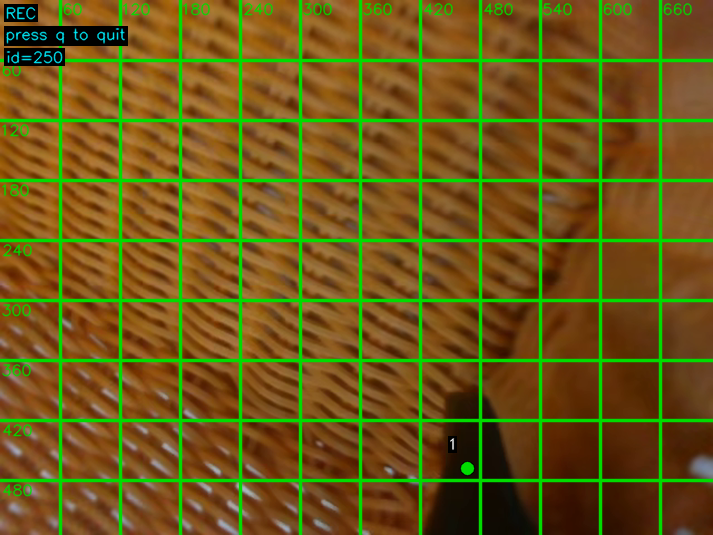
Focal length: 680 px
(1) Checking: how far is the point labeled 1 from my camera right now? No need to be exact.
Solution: 98 millimeters
